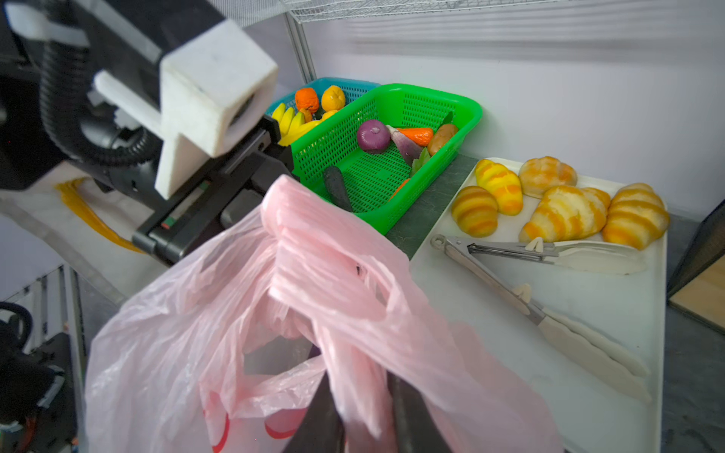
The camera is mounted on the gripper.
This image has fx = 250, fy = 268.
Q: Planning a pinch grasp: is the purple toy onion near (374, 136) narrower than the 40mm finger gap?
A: No.
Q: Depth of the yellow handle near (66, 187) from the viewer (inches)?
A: About 11.5in.
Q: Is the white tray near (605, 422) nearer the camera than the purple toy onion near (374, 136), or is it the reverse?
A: The white tray.
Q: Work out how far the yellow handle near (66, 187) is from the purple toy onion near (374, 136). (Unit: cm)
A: About 46.7cm.
